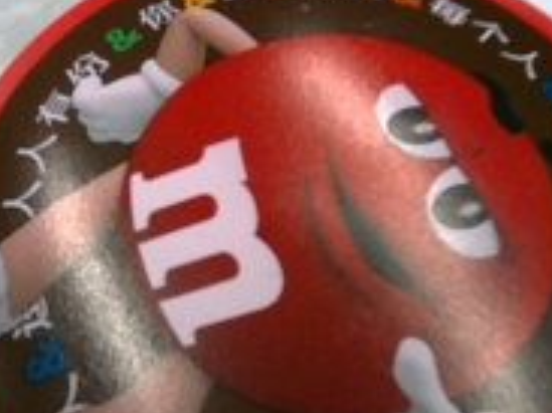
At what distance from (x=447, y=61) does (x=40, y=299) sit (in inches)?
2.16

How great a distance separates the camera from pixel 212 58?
3.12 inches

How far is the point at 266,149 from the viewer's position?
75 millimetres

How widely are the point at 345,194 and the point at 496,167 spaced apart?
1.8 cm

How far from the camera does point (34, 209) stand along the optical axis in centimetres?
6.9

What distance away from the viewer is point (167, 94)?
0.252ft

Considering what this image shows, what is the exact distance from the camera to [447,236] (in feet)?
0.238

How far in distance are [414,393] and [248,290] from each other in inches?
0.76

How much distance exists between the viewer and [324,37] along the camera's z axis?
8.2 centimetres

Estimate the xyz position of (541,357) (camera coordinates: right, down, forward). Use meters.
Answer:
(0.027, 0.015, 0.068)

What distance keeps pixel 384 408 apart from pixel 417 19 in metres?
0.047

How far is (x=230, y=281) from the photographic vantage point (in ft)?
0.224

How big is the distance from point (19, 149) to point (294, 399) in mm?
40

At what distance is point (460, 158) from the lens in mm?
77

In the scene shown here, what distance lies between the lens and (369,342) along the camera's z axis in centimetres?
6.7

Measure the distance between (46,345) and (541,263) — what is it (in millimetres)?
52

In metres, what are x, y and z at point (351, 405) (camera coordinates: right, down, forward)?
(0.007, 0.019, 0.064)

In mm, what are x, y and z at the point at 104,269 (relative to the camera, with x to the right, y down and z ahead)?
(-18, 7, 68)
